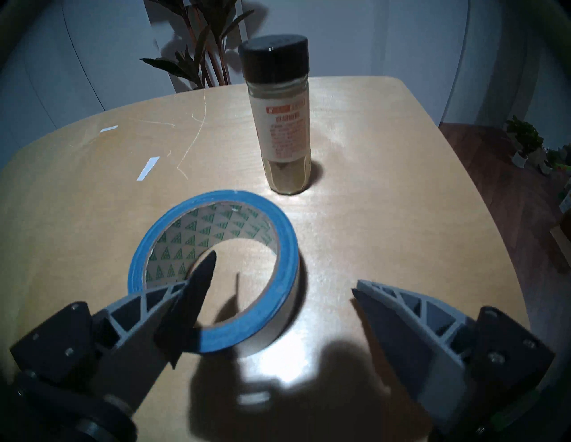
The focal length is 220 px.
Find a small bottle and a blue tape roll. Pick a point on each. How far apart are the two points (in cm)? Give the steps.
Small bottle: pixel (274, 60), depth ~ 10.9 cm
Blue tape roll: pixel (226, 335), depth ~ 9.3 cm
Difference across the image ~ 13.9 cm
Depth difference = 10.9 - 9.3 = 1.6 cm
Distance = sqrt(difference across the image**2 + depth difference**2) = sqrt(13.9**2 + 1.6**2) = 14.0 cm
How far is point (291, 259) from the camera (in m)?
0.112
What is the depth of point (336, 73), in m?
1.355
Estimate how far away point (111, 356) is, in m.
0.052
